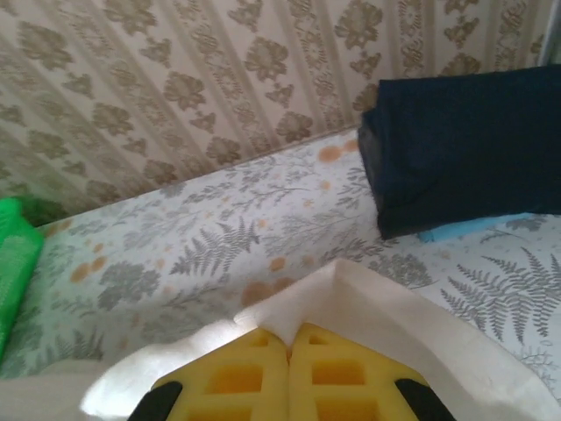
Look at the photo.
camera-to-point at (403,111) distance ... 17.8 inches
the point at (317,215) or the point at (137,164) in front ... The point at (317,215)
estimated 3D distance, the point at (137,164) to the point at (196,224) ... 7.4 inches
